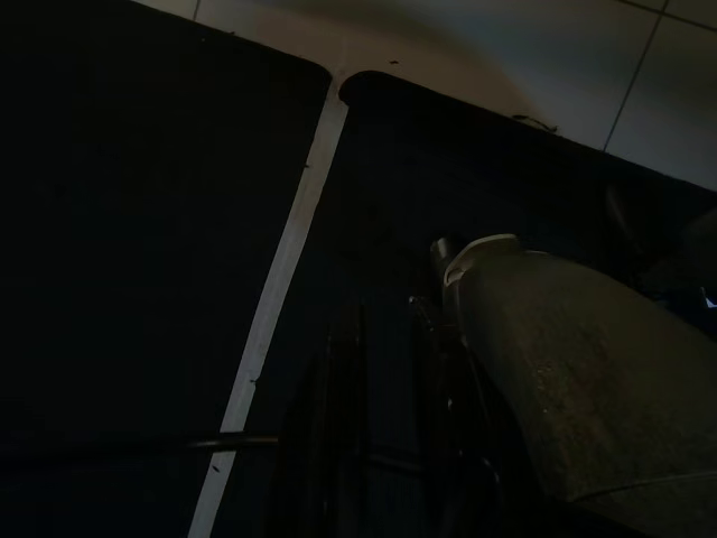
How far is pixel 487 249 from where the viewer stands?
39.4 centimetres

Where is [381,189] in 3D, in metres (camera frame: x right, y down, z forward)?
(0.029, -0.104, 0.584)

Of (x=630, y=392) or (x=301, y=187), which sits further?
(x=301, y=187)

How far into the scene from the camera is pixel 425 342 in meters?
0.086

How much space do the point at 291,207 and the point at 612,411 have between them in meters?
0.521

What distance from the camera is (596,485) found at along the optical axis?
0.076 meters

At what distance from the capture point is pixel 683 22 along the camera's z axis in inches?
21.86

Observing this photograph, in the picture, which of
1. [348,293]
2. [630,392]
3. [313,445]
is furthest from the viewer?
[348,293]

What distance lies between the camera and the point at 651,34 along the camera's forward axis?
0.561 meters

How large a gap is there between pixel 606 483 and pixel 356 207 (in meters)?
0.521

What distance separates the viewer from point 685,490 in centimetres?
7.5

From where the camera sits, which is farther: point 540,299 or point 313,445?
point 540,299

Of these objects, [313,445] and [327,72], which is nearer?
[313,445]

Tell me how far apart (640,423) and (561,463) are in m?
0.018

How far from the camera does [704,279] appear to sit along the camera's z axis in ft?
1.224

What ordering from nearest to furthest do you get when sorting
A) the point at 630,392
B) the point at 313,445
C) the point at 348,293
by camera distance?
the point at 313,445 → the point at 630,392 → the point at 348,293

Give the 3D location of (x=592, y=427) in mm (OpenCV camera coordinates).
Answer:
(44, 30, 84)

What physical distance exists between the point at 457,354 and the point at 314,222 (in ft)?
1.674

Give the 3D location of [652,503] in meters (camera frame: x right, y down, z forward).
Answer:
(0.048, 0.038, 0.073)

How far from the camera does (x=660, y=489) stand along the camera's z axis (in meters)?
0.074

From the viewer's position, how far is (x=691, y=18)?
554 mm
